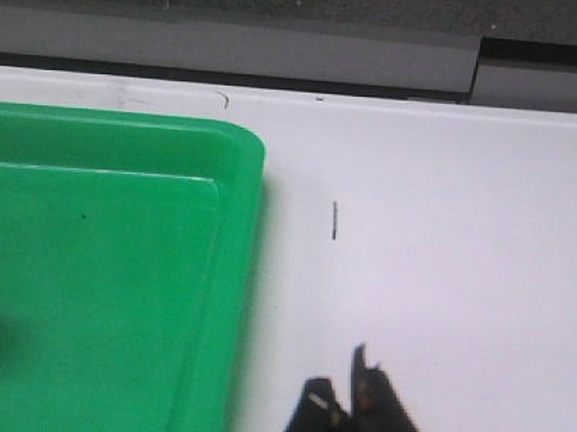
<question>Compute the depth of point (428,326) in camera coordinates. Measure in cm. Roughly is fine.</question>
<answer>32 cm or so.</answer>
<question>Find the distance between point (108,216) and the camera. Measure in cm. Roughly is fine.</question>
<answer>It's roughly 38 cm from the lens.</answer>
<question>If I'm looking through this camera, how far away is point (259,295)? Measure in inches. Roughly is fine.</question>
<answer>Roughly 13 in.</answer>
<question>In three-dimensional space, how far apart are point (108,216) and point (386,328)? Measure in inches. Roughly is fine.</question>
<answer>6 in</answer>
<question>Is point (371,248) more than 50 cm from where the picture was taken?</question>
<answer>no</answer>
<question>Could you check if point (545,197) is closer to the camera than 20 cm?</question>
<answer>no</answer>
